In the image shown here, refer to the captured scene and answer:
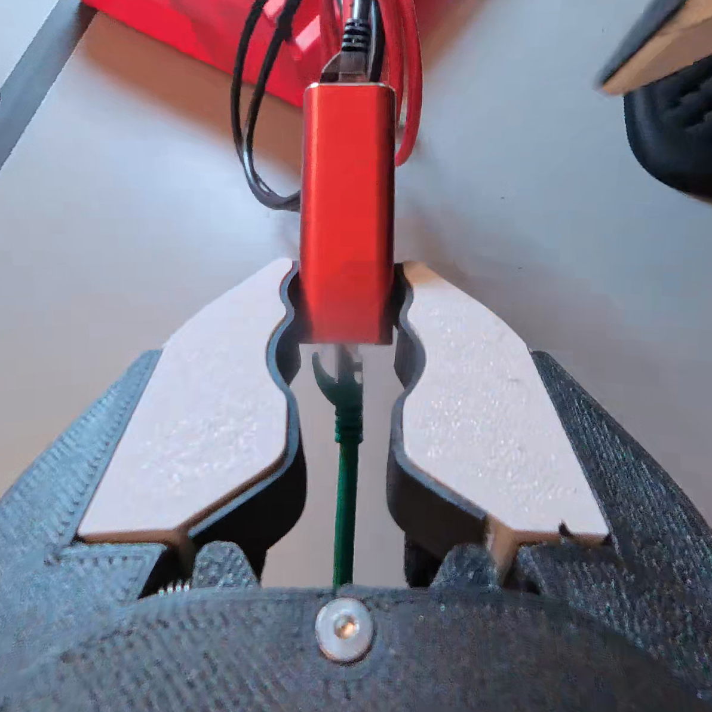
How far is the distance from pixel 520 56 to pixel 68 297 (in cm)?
34.4

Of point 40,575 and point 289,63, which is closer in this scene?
point 40,575

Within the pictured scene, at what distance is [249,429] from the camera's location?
7.9cm

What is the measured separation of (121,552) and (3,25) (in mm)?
544

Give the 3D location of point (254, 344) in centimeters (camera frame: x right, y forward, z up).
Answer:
(-2.0, 9.5, 0.3)

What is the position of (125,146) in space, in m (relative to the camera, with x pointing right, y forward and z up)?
(-0.171, 0.336, 0.157)

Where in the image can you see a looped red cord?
[405, 18]

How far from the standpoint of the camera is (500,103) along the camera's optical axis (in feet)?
0.99

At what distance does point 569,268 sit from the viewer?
0.27 meters

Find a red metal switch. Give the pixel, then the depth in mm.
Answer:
(347, 199), 110 mm

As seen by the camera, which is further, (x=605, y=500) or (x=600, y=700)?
(x=605, y=500)

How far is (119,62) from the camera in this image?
14.20 inches

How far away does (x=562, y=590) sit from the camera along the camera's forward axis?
61 mm

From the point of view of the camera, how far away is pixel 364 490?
0.829 ft

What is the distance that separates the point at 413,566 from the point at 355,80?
21.0 cm

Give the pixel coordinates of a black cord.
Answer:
[355,37]

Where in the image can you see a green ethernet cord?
(346, 447)

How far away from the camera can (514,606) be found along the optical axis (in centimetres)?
5.6

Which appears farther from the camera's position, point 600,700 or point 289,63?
point 289,63

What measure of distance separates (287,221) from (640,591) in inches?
10.88

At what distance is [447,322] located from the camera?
0.335 feet
